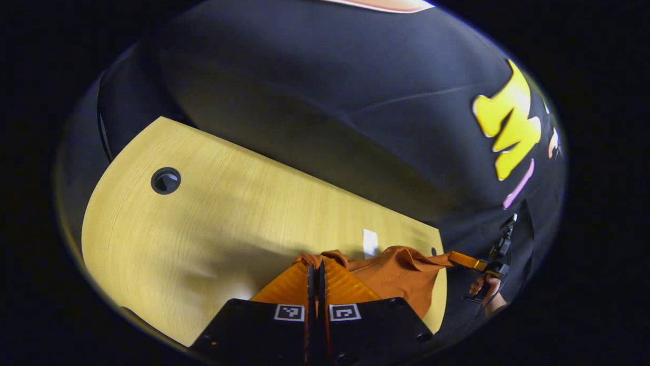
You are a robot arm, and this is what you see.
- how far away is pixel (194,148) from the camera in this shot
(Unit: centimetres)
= 27.6
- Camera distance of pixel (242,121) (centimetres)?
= 26.3
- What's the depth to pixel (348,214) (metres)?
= 0.406
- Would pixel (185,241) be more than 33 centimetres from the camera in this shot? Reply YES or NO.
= NO
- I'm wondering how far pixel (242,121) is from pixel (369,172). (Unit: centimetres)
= 27.5
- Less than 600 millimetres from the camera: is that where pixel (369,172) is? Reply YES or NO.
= YES
